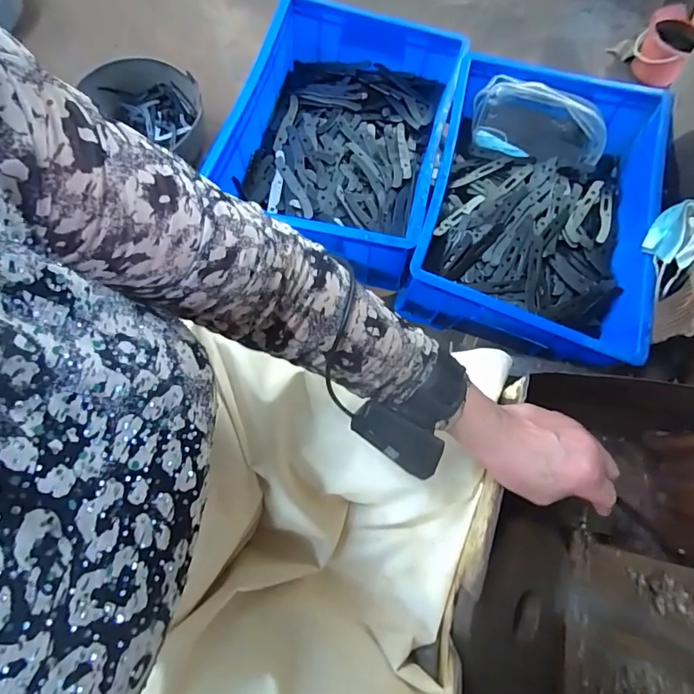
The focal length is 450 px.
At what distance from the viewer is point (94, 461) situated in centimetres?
20.9

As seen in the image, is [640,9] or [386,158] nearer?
[386,158]

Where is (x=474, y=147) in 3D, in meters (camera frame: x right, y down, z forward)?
(0.207, -0.325, 0.711)

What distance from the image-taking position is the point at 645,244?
560mm

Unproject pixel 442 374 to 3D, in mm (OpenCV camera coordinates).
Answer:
(74, 21, 346)

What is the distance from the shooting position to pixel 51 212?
191 mm

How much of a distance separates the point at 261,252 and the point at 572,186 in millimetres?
589

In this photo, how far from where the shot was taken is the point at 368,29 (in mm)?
702

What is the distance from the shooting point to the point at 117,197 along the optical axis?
8.18 inches

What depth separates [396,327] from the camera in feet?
1.104

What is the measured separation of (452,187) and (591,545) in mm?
511

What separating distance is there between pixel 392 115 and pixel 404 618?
2.327 feet

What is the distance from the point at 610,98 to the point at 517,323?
39.6 centimetres

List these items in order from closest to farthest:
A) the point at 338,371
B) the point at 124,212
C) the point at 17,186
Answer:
the point at 17,186 < the point at 124,212 < the point at 338,371

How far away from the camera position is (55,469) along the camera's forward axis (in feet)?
0.639

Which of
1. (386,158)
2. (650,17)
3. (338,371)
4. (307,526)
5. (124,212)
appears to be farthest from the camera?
(650,17)

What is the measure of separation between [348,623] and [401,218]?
0.515 m

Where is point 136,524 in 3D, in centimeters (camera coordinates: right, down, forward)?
(-10.0, 8.4, 22.0)

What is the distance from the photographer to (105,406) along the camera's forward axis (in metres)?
0.210

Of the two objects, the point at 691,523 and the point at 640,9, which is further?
the point at 640,9

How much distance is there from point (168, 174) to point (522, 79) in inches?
25.40

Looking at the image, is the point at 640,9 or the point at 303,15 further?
the point at 640,9

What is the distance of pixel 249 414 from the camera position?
42.9cm
